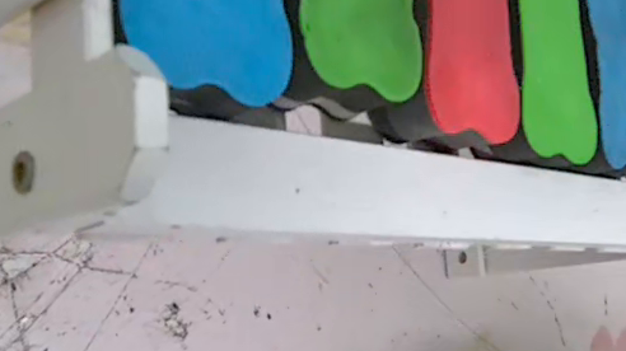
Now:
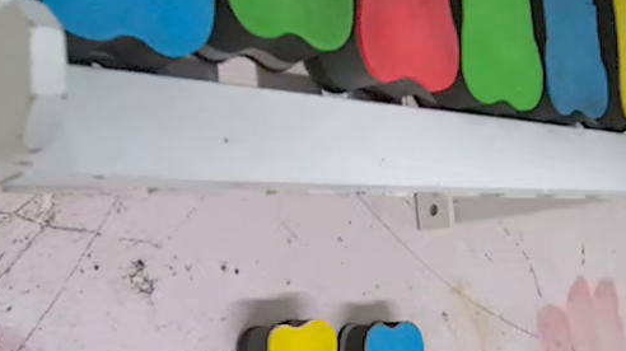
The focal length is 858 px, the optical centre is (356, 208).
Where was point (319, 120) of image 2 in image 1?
[384, 170]
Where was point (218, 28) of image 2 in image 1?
[295, 77]
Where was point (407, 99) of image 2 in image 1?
[464, 151]
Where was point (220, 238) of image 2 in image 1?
[254, 282]
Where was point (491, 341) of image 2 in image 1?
out of view
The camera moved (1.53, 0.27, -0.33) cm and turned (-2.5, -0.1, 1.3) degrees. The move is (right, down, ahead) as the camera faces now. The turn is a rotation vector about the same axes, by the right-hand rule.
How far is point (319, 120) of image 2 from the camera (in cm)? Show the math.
Match in image 1: (384, 170)
Lens distortion: small
Without the rotation = (384, 170) rotated by (2.5, 0.1, -1.3) degrees = (384, 132)
Disparity in x = 384 - 319 = 65 px
Pixels from centre = 384 - 356 = 28 px
Depth = (focal length * move right - pixels from centre * move ahead) / disparity = (858 * 1.53 - 28 * (-0.33)) / 65 = (1312.74 - (-9.24)) / 65 = 1321.98 / 65 = 20.3 cm
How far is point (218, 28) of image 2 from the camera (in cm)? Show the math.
Match in image 1: (295, 77)
Lens distortion: small, but non-square pixels can throw off triangulation
Depth by eye: about 17.8 cm
